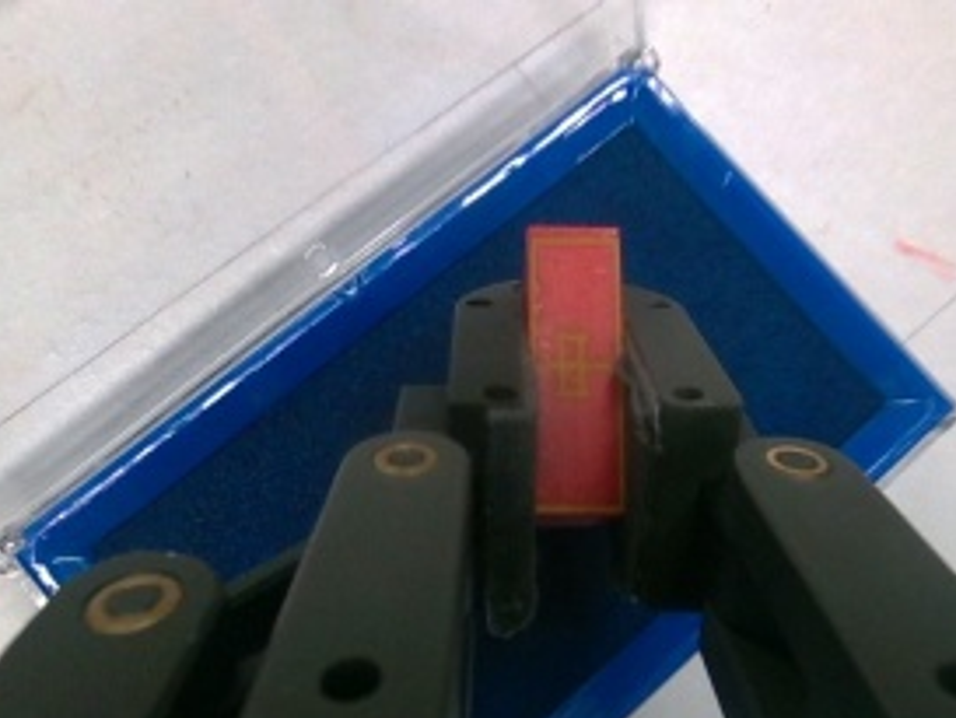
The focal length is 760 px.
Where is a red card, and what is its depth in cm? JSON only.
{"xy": [572, 253], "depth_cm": 10.2}
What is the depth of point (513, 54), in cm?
15.1
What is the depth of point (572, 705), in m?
0.118
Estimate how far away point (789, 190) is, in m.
0.150
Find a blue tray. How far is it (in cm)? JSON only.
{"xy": [211, 492], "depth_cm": 12.1}
